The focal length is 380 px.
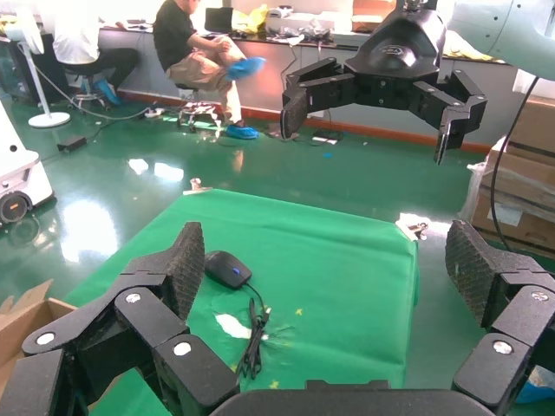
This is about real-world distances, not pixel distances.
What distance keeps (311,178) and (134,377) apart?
85.96 inches

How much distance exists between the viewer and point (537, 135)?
5.371ft

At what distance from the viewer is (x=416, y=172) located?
106.54 inches

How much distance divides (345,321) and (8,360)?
0.530 metres

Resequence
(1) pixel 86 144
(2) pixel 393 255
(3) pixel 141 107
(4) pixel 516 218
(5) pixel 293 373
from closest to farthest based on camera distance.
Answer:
(5) pixel 293 373
(2) pixel 393 255
(4) pixel 516 218
(1) pixel 86 144
(3) pixel 141 107

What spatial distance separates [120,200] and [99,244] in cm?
45.0

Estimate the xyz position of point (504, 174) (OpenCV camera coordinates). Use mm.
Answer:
(1110, -164, 1768)

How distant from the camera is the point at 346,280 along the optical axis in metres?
0.720

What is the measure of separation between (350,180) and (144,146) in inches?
66.06

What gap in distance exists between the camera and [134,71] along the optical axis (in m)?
3.964

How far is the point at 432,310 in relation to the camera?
163.0 cm

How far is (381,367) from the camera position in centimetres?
56.4

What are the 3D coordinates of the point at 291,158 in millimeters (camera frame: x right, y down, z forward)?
(116, -385, 2934)

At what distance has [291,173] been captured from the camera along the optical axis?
271.6 centimetres

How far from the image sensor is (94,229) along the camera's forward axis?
218.5 cm

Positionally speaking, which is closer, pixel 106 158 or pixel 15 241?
pixel 15 241

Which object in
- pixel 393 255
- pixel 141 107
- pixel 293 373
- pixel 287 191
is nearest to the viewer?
pixel 293 373

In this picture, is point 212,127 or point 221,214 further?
point 212,127

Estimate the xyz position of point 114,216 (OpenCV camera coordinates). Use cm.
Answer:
(-96.3, 5.0, 229.6)

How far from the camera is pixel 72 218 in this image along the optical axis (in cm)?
227.1

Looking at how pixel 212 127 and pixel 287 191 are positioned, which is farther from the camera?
pixel 212 127

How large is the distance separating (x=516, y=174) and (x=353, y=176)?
1.115 metres

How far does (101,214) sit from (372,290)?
6.645 ft
